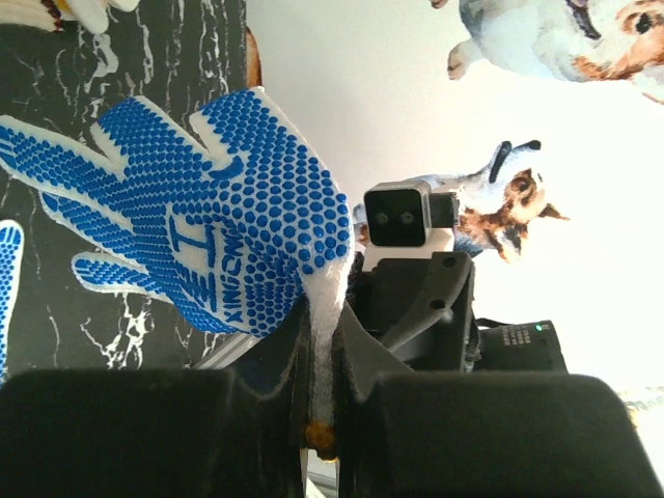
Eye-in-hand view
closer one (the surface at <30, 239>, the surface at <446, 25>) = the surface at <30, 239>
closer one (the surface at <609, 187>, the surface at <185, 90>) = the surface at <185, 90>
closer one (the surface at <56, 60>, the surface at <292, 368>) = the surface at <292, 368>
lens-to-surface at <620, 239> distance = 55.3 centimeters
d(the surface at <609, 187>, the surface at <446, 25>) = 31.3 centimeters
